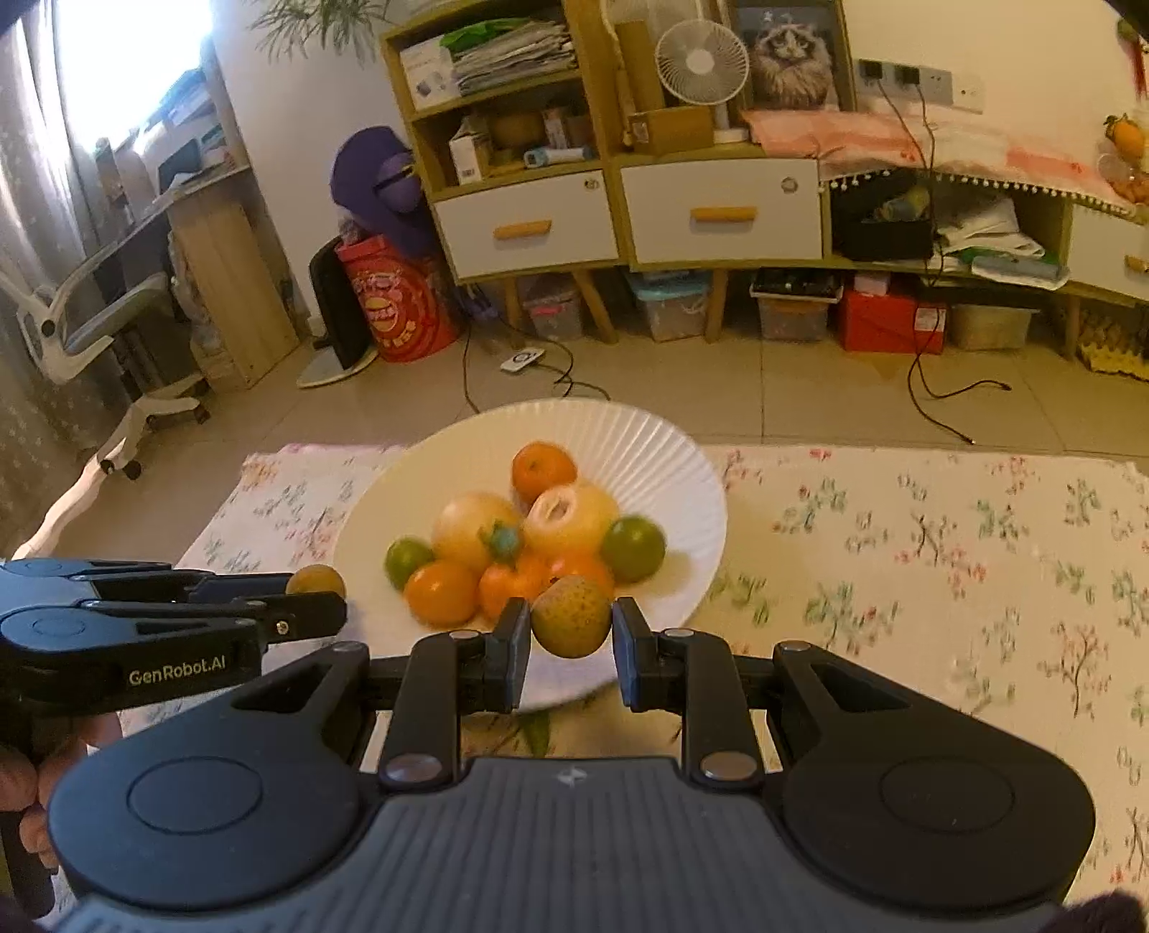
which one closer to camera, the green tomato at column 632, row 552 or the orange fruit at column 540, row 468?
The green tomato, it seems.
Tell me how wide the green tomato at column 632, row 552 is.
Just about 0.029 metres.
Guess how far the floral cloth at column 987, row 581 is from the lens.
About 0.212 metres.
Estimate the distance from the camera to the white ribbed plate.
0.303 metres.
